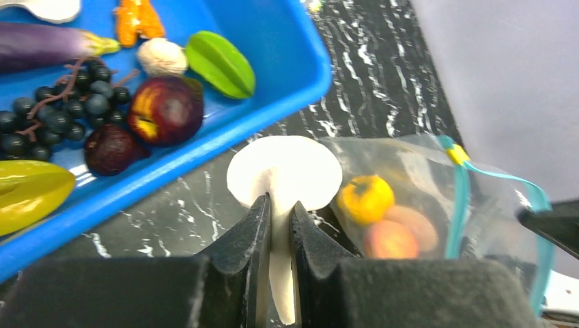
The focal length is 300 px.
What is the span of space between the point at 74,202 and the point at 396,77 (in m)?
0.585

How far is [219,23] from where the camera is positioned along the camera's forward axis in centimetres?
39.0

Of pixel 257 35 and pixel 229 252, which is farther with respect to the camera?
pixel 257 35

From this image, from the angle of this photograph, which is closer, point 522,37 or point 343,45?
point 343,45

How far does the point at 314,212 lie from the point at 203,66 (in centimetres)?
25.3

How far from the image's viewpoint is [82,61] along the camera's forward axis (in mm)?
275

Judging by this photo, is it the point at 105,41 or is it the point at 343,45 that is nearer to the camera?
the point at 105,41

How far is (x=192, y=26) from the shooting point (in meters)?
0.382

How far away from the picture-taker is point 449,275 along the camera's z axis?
3.2cm

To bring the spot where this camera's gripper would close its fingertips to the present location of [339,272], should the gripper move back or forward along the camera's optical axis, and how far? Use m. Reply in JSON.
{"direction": "back", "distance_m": 0.116}

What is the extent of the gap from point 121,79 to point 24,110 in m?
0.094

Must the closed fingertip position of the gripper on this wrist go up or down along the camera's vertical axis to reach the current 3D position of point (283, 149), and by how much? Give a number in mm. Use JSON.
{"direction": "up", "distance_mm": 28}

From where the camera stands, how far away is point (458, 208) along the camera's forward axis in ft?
0.778

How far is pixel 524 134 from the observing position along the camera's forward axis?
2.125ft

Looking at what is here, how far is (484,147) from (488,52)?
223 millimetres

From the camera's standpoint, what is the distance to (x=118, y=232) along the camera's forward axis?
30.6 centimetres

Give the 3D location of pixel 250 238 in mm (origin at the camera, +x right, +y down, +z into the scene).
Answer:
(-10, 22, 92)

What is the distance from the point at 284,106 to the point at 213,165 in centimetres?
13.6

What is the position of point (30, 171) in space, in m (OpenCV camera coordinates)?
(-0.210, 0.004, 0.241)

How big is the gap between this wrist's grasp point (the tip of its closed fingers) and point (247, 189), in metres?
0.019

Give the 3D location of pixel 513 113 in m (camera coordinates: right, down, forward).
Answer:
(0.510, -0.118, 0.650)

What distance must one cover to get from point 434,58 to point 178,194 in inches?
26.40

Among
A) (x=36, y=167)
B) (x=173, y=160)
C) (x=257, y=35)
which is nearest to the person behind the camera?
(x=173, y=160)

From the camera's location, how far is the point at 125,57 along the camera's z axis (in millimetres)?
330

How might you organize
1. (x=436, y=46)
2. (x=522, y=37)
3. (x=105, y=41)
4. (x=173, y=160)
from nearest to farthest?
(x=173, y=160) < (x=105, y=41) < (x=522, y=37) < (x=436, y=46)

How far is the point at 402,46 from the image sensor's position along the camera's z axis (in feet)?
2.090

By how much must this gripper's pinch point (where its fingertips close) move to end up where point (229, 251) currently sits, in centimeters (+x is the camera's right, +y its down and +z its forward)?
(-1.3, 0.4, -6.9)
